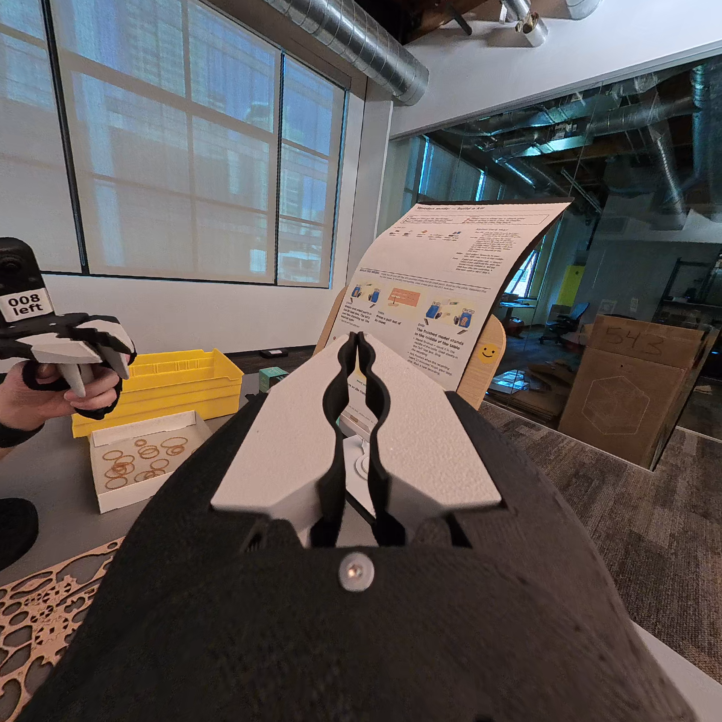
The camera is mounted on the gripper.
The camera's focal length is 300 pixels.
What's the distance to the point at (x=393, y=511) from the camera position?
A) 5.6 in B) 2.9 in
B

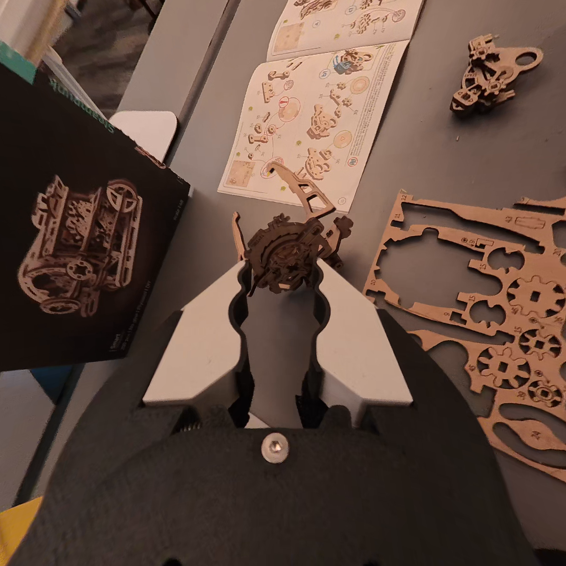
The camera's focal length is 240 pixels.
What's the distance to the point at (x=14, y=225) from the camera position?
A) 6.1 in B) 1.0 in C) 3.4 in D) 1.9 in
A

